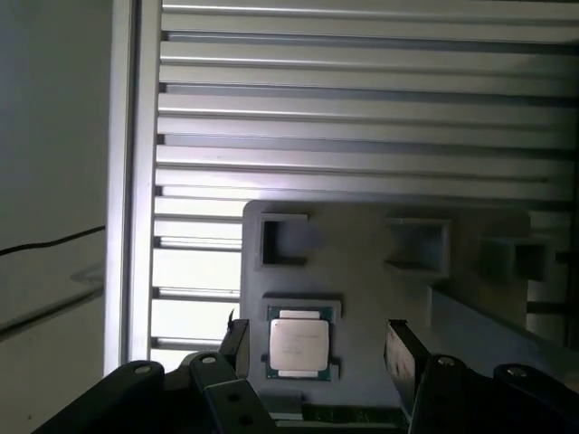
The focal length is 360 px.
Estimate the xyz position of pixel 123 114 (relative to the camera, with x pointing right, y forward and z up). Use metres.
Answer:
(-0.128, 0.273, 0.082)

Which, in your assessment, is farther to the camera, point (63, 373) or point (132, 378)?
point (63, 373)

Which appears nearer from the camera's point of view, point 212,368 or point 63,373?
point 212,368

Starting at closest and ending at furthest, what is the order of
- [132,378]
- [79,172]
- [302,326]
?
[132,378] → [302,326] → [79,172]

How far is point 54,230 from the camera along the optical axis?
111.9cm

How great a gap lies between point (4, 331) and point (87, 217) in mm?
429

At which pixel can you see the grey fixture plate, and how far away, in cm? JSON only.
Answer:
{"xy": [362, 245], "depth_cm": 26.8}

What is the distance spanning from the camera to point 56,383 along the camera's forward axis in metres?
1.136

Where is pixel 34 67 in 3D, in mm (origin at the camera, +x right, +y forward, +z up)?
(-800, 1107, 483)

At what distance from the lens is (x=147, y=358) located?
27.9cm

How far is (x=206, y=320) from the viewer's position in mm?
279

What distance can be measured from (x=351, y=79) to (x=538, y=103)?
0.144m

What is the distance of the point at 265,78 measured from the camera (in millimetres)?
273

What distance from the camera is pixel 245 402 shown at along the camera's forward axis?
82 mm

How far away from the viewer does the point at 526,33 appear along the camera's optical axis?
26.7 centimetres

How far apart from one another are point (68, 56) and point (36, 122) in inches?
9.02

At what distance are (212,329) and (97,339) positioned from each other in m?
1.053

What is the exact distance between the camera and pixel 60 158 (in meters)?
1.113
